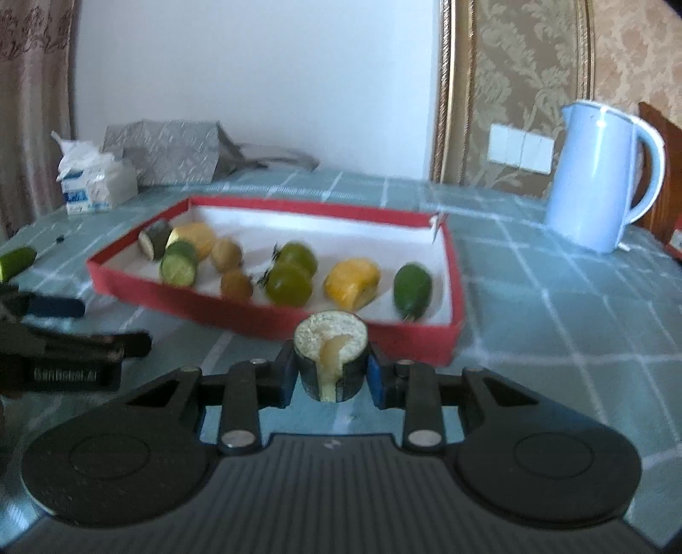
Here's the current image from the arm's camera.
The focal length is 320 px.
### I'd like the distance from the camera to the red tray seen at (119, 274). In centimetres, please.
22.2cm.

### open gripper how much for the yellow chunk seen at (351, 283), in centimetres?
4.6cm.

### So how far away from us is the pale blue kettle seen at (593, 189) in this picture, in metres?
0.357m.

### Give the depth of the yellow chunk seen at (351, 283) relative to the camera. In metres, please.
0.238m.

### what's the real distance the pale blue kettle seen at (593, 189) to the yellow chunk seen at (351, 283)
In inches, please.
17.0in.

